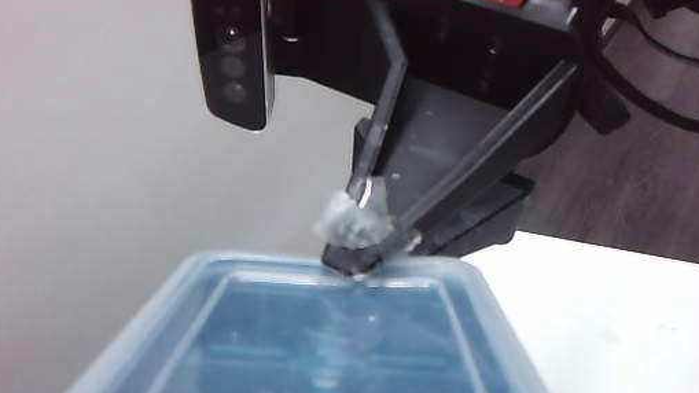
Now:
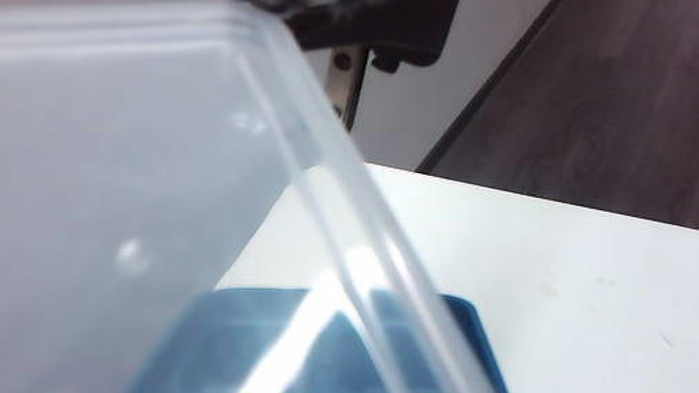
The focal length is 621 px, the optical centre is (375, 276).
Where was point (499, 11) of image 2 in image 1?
hidden
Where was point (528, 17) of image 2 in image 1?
hidden
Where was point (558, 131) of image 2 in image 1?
[607, 174]
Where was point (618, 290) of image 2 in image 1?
[680, 336]
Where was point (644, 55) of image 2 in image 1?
[693, 97]
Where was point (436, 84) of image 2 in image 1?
hidden
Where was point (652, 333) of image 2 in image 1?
out of view
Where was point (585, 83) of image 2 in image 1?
[633, 126]
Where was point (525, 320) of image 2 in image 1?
[588, 366]
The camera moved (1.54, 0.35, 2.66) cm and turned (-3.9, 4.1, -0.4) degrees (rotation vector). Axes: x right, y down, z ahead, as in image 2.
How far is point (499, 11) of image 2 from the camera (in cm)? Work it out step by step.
Match in image 1: hidden, so can't triangulate
Depth by eye ~ 175.2 cm
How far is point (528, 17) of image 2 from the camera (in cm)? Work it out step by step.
Match in image 1: hidden, so can't triangulate
Depth by eye ~ 201.8 cm
